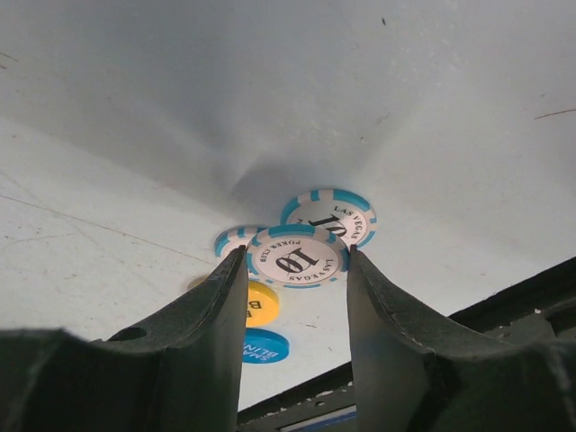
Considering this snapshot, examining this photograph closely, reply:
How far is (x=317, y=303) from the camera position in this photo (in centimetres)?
21.9

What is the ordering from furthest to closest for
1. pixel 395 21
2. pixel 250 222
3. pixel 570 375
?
pixel 250 222, pixel 395 21, pixel 570 375

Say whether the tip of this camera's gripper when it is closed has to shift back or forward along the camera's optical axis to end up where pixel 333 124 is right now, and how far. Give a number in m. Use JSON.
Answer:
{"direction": "back", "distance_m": 0.025}

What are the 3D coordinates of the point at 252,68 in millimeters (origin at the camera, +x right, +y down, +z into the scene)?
(-10, -42, 112)

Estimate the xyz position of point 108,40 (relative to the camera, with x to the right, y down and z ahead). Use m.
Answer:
(-0.050, -0.048, 0.109)

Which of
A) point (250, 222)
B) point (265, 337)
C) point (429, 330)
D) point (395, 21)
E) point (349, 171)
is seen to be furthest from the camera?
point (265, 337)

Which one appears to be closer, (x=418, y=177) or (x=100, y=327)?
(x=418, y=177)

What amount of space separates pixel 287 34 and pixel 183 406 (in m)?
0.090

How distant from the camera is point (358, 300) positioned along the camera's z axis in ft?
0.358

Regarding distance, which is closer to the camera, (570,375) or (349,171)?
(570,375)

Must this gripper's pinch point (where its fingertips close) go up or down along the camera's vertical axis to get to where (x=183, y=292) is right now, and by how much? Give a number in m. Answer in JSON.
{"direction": "down", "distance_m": 0.025}

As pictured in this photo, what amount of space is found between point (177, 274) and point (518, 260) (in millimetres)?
167

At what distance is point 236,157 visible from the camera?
0.454 ft

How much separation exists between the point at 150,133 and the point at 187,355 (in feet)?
0.305

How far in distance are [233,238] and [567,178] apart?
0.132m

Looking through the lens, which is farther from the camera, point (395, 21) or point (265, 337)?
point (265, 337)

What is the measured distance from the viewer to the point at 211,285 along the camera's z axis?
106 millimetres

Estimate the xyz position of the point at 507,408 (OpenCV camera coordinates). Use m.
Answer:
(0.022, 0.020, 0.038)

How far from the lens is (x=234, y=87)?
117 millimetres

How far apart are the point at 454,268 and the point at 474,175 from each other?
2.47 inches

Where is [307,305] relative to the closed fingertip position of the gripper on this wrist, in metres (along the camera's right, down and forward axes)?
(0.007, 0.034, 0.073)

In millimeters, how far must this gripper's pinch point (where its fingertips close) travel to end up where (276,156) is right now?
41

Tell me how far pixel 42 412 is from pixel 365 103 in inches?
4.27

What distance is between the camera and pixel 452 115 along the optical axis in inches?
4.68

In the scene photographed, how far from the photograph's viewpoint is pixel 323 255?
0.464 feet

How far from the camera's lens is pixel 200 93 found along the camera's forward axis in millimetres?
119

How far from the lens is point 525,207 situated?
148 millimetres
